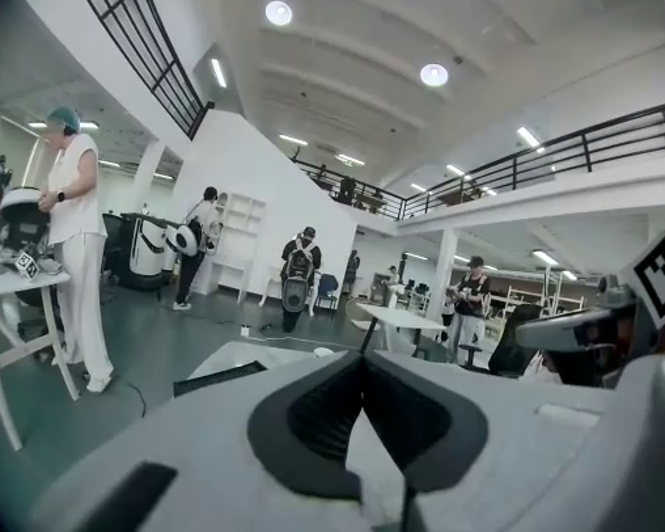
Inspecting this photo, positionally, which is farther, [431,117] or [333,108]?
[333,108]

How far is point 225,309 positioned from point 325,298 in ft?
6.116

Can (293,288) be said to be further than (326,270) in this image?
No

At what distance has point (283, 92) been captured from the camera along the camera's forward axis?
5.353 meters

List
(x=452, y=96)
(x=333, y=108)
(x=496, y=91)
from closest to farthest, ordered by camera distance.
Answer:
1. (x=496, y=91)
2. (x=452, y=96)
3. (x=333, y=108)

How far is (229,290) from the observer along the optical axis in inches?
160.58

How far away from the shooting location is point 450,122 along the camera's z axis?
4266mm

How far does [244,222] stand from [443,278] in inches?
167.58

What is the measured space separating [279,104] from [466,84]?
20.293 ft

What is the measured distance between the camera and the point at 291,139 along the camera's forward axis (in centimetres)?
775.0

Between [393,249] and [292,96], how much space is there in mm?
6650

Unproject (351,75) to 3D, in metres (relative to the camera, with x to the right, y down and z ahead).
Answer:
(0.360, -5.442, 4.259)

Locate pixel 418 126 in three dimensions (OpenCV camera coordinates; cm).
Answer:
(273.1, -465.1, 528.4)

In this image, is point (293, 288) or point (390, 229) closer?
point (293, 288)

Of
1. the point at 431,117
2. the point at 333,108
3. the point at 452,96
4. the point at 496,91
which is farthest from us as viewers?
the point at 333,108

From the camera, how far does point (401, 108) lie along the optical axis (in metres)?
4.928

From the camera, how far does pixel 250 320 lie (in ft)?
9.600

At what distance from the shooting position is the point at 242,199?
3788 mm

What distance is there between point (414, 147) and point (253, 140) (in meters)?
5.412

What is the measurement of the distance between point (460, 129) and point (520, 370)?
5.873 metres

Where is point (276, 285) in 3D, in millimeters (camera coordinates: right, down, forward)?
(-1146, 392, 4067)

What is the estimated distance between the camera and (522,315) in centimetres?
129.5

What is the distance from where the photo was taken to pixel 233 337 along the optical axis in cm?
228.0
